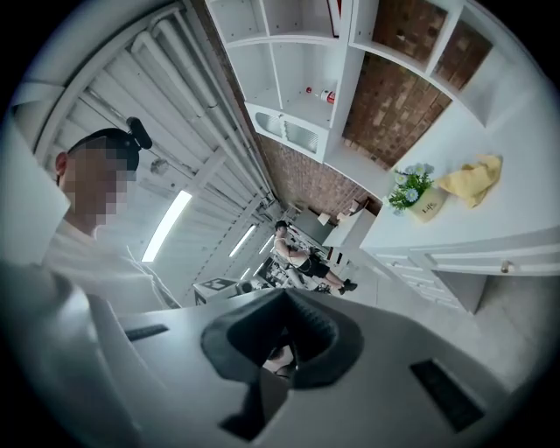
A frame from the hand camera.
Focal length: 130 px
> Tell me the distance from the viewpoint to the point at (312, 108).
63.3 centimetres
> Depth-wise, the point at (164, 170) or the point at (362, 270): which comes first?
The point at (164, 170)
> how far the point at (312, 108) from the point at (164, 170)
147.9 centimetres
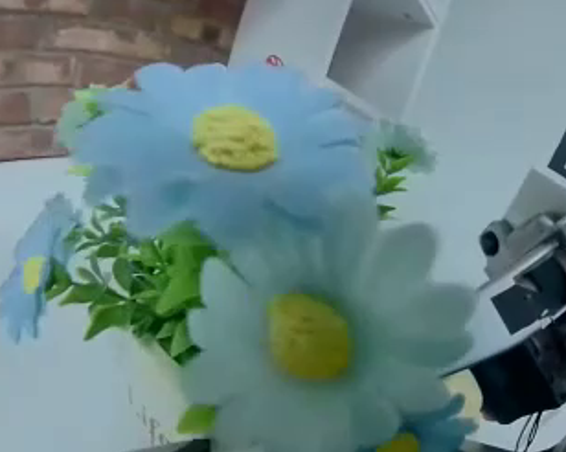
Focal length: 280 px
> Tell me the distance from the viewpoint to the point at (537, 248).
10.2 centimetres
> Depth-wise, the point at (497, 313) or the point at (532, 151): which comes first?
The point at (497, 313)
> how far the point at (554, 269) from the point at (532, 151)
51.2 centimetres
